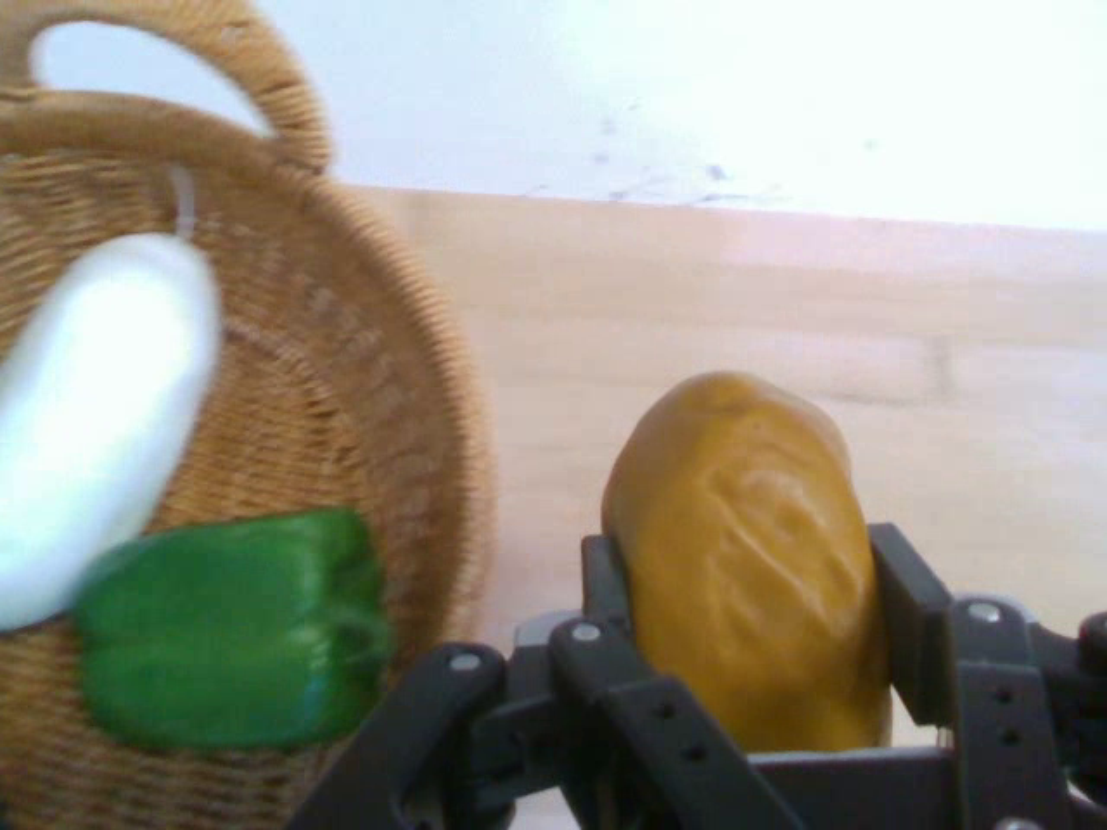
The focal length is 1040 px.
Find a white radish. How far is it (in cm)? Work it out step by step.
Pixel: (109, 370)
Opposite edges: (7, 629), (160, 234)
Apparent span = √((160 − 7)² + (629 − 234)²) = 424 px
Real span ≈ 13.0 cm
Distance from the camera = focal length × real span ÷ apparent span = 1040 × 13.0 ÷ 424 = 31.9 cm
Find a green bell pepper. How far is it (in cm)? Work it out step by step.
Pixel: (239, 635)
Opposite edges: (84, 658), (384, 616)
Apparent span = √((384 − 84)² + (658 − 616)²) = 303 px
Real span ≈ 8.3 cm
Distance from the camera = focal length × real span ÷ apparent span = 1040 × 8.3 ÷ 303 = 28.5 cm
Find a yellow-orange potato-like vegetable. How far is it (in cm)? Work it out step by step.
Pixel: (732, 514)
Opposite edges: (633, 599), (867, 540)
Apparent span = √((867 − 633)² + (599 − 540)²) = 241 px
Real span ≈ 3.8 cm
Distance from the camera = focal length × real span ÷ apparent span = 1040 × 3.8 ÷ 241 = 16.4 cm
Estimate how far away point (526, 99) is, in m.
0.417
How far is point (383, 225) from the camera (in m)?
0.313
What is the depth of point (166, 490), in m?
0.350
